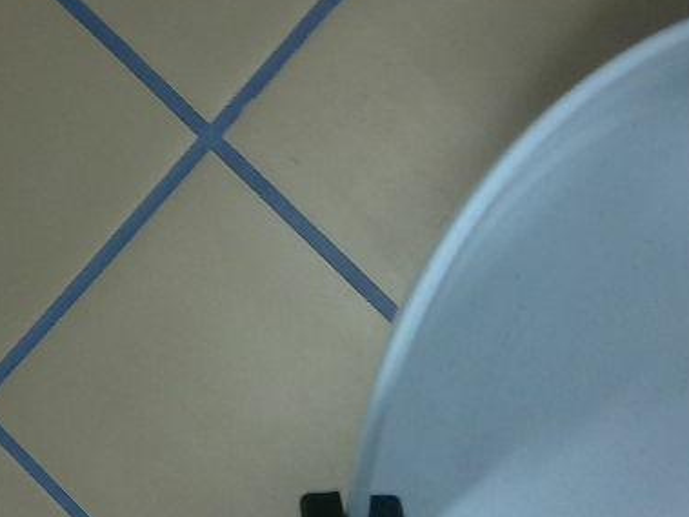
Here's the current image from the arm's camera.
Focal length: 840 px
measured depth of the point at (508, 244) ... 18 cm
the point at (526, 286) camera depth ... 19 cm
the point at (504, 193) observed depth ... 17 cm
closest between the point at (442, 434) and the point at (293, 182) ... The point at (442, 434)
line length the point at (508, 244) to the point at (186, 264) ... 33 cm
estimated depth of the point at (548, 153) ... 18 cm
direct distance the point at (504, 193)–the point at (442, 434) ... 6 cm
the point at (186, 264) distance to camera ... 49 cm
